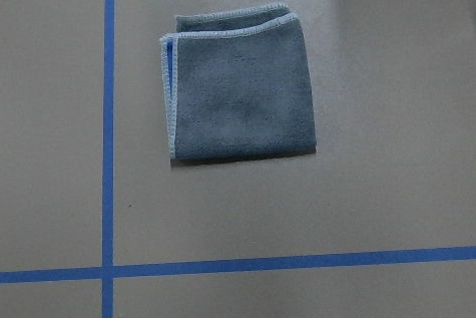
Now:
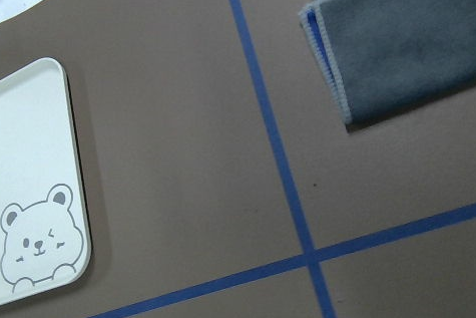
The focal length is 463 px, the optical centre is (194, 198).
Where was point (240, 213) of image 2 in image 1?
[56, 213]
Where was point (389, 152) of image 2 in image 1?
[198, 195]
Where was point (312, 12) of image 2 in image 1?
[171, 43]
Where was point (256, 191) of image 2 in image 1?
[76, 196]
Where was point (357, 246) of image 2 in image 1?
[148, 271]
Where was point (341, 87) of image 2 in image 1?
[174, 124]
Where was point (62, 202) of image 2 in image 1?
out of view
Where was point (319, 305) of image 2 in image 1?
[101, 316]
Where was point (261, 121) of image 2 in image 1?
[99, 131]
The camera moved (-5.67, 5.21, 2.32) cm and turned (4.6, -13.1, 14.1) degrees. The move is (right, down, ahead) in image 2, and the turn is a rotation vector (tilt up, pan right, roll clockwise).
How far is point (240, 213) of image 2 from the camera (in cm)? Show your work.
In image 1: (56, 213)
Lens distortion: small
With the camera's turn undone = (56, 213) rotated by (-4.6, 13.1, -14.1) degrees = (176, 268)
Parallax in x = 176 - 240 = -64 px
Pixels from centre = 176 - 194 = -18 px
Depth = (focal length × move right - pixels from centre × move ahead) / parallax = (463 × (-5.67) - (-18) × 2.32) / (-64) = (-2625.21 - (-41.76)) / (-64) = -2583.45 / (-64) = 40.4 cm
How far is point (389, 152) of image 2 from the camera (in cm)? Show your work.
In image 1: (198, 195)
Lens distortion: small
With the camera's turn undone = (198, 195) rotated by (-4.6, 13.1, -14.1) degrees = (309, 218)
Parallax in x = 309 - 389 = -80 px
Pixels from centre = 309 - 194 = 115 px
Depth = (focal length × move right - pixels from centre × move ahead) / parallax = (463 × (-5.67) - 115 × 2.32) / (-80) = (-2625.21 - 266.8) / (-80) = -2892.01 / (-80) = 36.2 cm
